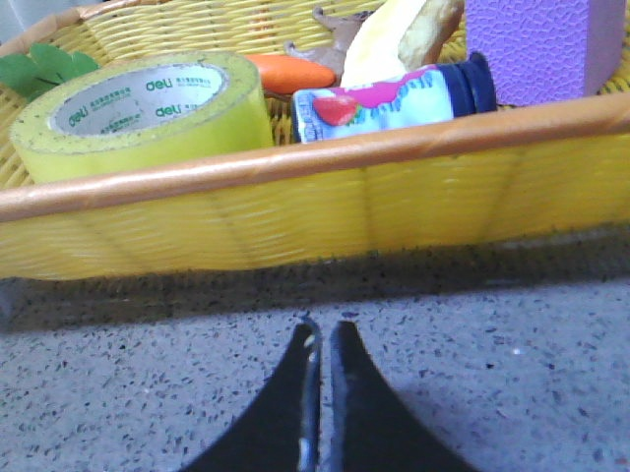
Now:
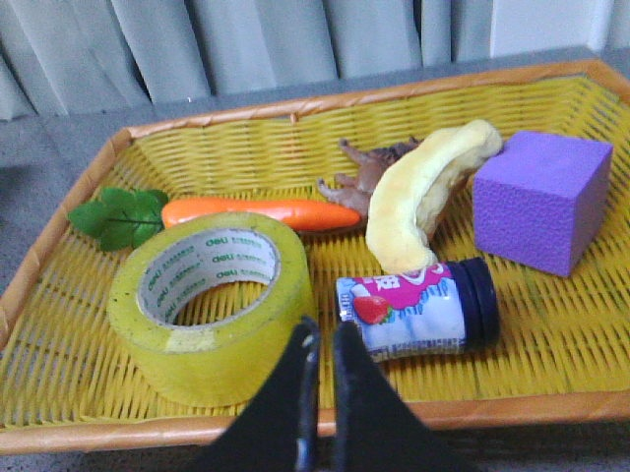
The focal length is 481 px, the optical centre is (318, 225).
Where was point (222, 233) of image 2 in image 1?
[165, 71]
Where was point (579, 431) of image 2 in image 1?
[603, 250]
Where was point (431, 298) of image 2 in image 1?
[411, 91]
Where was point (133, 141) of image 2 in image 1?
[82, 21]
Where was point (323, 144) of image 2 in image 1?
[296, 17]
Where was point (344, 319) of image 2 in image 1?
[300, 120]
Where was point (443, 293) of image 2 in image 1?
[427, 85]
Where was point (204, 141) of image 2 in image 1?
[161, 19]
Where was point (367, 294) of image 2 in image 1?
[332, 95]
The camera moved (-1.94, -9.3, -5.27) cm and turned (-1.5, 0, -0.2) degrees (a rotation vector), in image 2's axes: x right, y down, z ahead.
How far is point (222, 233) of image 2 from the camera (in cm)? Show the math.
Same point in image 1: (165, 71)
Lens distortion: small
With the camera's turn undone = (165, 71) rotated by (1.5, 0, 0.2) degrees = (164, 56)
Parallax in y = 56 - 233 = -177 px
Pixels from centre = 56 - 225 = -169 px
Depth = (focal length * move down - pixels from centre * move ahead) / parallax = (481 * (-9.3) - (-169) * (-5.27)) / (-177) = (-4473.3 - 890.63) / (-177) = -5363.93 / (-177) = 30.3 cm
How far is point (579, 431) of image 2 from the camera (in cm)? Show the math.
Same point in image 1: (603, 250)
Lens distortion: small
With the camera's turn undone = (603, 250) rotated by (1.5, 0, 0.2) degrees = (603, 238)
Parallax in y = 238 - 431 = -193 px
Pixels from centre = 238 - 225 = 13 px
Depth = (focal length * move down - pixels from centre * move ahead) / parallax = (481 * (-9.3) - 13 * (-5.27)) / (-193) = (-4473.3 - (-68.51)) / (-193) = -4404.79 / (-193) = 22.8 cm
